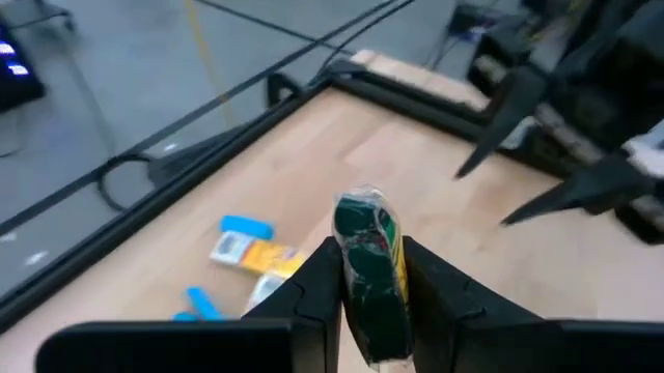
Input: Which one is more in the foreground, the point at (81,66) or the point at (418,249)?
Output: the point at (418,249)
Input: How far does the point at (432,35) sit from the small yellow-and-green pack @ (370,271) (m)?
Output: 3.15 m
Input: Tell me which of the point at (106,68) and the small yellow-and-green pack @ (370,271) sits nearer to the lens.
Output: the small yellow-and-green pack @ (370,271)
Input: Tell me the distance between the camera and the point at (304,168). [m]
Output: 0.46 m
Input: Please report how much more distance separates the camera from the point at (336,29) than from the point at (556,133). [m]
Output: 2.63 m
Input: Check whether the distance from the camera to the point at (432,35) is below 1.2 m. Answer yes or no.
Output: no
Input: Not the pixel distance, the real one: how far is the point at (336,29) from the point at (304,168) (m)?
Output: 2.76 m
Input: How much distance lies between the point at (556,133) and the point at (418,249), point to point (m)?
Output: 0.20 m
